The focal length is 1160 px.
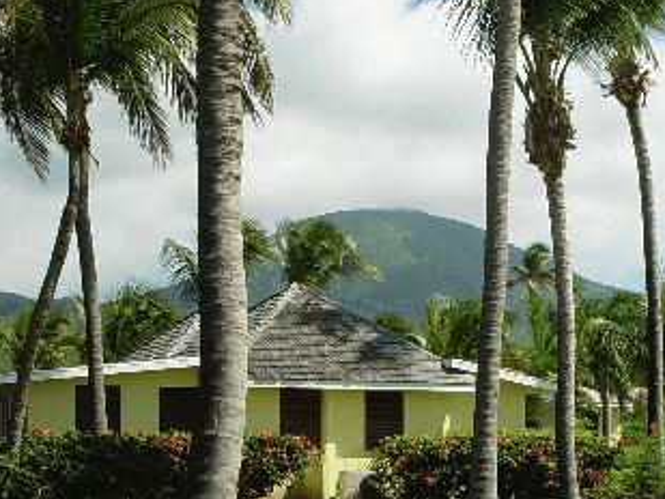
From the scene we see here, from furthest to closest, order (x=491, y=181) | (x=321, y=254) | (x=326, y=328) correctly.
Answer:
(x=321, y=254) > (x=326, y=328) > (x=491, y=181)

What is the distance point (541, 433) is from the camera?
2315 centimetres

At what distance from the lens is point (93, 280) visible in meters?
20.3

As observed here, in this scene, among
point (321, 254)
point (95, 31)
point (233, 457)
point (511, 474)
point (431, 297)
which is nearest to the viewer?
point (233, 457)

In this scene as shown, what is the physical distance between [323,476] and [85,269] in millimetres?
6694

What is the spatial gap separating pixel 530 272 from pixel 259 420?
31066 millimetres

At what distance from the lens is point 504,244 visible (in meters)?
12.6

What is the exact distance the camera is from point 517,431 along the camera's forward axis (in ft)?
77.2

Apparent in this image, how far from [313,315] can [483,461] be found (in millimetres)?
14683

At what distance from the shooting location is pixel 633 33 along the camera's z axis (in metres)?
16.1

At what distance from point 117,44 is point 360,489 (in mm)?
10630

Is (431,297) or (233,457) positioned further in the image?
(431,297)

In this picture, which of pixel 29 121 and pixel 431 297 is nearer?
pixel 29 121

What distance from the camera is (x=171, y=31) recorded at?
18.1 m

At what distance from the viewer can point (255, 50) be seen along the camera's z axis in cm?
1916

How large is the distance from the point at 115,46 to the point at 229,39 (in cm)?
1180

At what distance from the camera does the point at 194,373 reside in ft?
76.9

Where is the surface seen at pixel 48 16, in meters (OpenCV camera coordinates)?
(-4.29, -3.52, 18.32)

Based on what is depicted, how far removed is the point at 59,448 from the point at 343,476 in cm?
697

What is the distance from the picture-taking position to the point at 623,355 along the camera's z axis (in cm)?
3328

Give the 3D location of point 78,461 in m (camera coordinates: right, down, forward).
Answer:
(-4.10, 3.44, 18.95)

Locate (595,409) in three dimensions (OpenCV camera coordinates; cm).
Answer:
(951, 580, 4139)

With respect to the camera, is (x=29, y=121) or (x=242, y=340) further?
(x=29, y=121)
